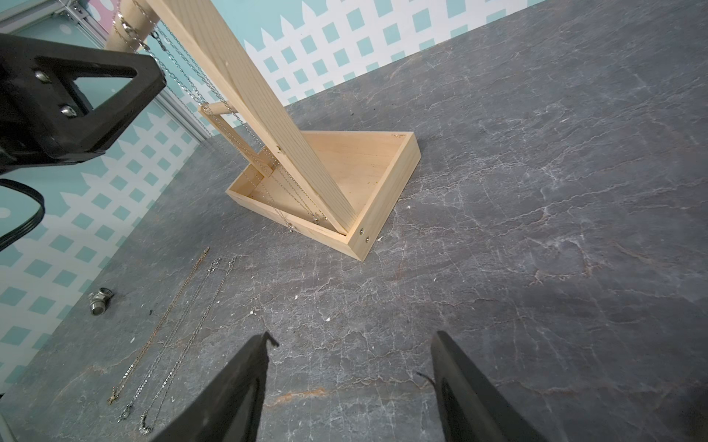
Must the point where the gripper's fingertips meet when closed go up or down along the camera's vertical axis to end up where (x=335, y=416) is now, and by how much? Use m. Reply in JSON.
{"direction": "down", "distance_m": 0.101}

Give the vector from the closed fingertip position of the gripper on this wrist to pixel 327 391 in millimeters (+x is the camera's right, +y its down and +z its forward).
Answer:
(-19, 91, 117)

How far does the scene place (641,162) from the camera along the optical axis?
202 mm

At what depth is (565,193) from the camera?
21.5 centimetres

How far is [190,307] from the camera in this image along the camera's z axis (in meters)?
0.364

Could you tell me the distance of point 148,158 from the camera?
2.423 ft

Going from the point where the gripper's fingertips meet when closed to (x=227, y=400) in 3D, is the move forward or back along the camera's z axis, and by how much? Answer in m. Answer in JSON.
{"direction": "back", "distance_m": 0.028}

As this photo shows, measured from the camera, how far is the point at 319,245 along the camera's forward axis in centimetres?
31.5

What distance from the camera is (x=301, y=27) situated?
0.543 m

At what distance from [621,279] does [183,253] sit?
57.8cm

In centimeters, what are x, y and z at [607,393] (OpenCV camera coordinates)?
(15.0, 9.7, 14.3)

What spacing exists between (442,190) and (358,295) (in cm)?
14.1

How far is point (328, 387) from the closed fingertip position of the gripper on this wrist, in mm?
150

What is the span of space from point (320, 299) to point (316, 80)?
0.539m

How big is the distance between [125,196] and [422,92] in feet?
2.619

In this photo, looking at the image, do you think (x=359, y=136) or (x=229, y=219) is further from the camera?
(x=229, y=219)

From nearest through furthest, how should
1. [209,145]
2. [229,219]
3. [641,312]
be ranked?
[641,312], [229,219], [209,145]

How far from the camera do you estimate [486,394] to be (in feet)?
0.214

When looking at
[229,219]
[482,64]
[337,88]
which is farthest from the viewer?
[337,88]

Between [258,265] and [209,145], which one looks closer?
[258,265]

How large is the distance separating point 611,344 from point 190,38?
30.5 centimetres

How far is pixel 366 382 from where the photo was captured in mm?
203

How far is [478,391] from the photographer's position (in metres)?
0.066

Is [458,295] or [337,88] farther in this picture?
[337,88]

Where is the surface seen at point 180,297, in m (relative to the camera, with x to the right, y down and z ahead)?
(-0.265, 0.122, 0.389)

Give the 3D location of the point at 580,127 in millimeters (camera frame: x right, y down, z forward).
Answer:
(228, -80, 243)

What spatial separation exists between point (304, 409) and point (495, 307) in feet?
0.584
